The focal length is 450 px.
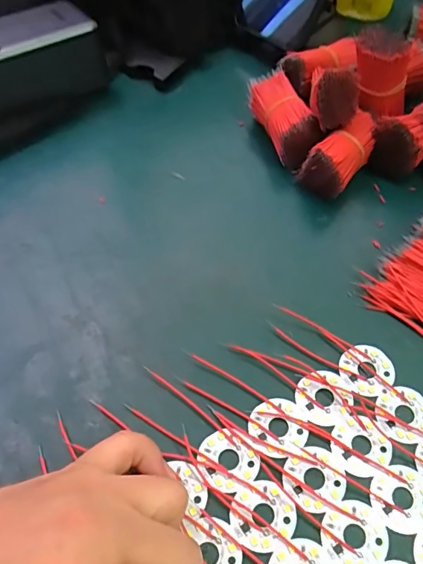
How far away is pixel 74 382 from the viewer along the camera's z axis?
0.252m

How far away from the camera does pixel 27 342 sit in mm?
266

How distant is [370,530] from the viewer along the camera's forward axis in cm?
20.0

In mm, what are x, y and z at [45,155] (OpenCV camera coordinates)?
(-124, -93, 360)

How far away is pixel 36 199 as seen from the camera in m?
0.328

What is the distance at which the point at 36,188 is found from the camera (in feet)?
1.097

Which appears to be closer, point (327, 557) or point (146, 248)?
point (327, 557)

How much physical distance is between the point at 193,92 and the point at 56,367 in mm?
257

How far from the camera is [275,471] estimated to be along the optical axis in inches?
8.59

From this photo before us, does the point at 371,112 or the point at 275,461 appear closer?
the point at 275,461

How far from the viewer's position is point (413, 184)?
33.3cm

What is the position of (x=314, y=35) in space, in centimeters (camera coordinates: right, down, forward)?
(10.1, -23.7, 45.1)

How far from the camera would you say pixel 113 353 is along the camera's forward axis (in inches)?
10.30

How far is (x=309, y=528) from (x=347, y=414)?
0.201ft

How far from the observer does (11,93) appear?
0.358 m

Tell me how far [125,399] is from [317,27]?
15.77 inches

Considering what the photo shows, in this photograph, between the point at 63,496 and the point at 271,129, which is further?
the point at 271,129

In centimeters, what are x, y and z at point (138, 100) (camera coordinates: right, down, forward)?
(-5.9, -15.0, 39.6)

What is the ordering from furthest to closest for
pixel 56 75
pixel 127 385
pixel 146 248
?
1. pixel 56 75
2. pixel 146 248
3. pixel 127 385

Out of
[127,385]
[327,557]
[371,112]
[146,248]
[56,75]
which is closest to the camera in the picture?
[327,557]

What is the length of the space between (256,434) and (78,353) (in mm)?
111

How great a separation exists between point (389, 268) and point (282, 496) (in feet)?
0.502

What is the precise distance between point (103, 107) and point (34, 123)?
0.056 meters
